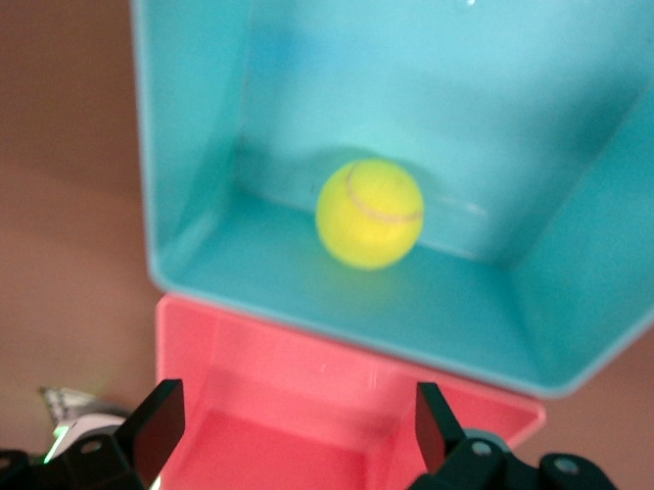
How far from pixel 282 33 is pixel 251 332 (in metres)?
0.266

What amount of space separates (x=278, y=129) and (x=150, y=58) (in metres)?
0.118

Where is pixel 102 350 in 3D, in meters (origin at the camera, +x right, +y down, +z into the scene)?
(-0.259, 0.119, 0.448)

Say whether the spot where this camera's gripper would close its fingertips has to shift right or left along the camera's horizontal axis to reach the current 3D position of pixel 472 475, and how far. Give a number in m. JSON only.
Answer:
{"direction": "right", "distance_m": 0.045}

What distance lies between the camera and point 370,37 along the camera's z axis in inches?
8.58

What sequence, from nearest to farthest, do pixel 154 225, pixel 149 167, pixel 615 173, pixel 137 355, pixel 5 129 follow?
pixel 149 167 → pixel 154 225 → pixel 615 173 → pixel 5 129 → pixel 137 355

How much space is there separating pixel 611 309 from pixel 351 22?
0.204m

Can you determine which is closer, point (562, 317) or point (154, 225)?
point (154, 225)

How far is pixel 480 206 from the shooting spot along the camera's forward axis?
26.9 centimetres

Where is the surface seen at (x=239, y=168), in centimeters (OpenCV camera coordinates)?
(-6.3, -5.5, 27.8)

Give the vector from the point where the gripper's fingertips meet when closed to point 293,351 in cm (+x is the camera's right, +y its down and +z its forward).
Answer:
(-2.5, 4.5, 23.1)

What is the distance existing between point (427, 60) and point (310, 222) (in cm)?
12.8

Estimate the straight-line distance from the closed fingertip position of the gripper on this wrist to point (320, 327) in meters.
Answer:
0.060

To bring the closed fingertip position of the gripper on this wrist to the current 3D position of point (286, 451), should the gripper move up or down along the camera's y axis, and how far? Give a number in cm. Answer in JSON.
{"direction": "down", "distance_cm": 18.4}

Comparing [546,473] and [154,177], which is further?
[154,177]

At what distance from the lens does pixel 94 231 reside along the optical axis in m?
0.336

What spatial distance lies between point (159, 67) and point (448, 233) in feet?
0.691

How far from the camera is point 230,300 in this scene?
221mm

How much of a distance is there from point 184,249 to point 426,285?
0.156m

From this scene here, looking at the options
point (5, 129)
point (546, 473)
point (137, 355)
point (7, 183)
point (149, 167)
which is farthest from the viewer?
point (137, 355)

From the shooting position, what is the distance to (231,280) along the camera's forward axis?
230mm

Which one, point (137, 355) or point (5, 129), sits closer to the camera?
point (5, 129)

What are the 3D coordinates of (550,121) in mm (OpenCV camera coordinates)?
(129, -73, 229)

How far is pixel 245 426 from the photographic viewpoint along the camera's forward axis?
0.475 metres

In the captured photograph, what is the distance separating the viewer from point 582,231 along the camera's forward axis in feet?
0.766

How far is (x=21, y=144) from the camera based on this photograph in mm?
292

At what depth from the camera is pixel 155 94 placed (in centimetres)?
15.6
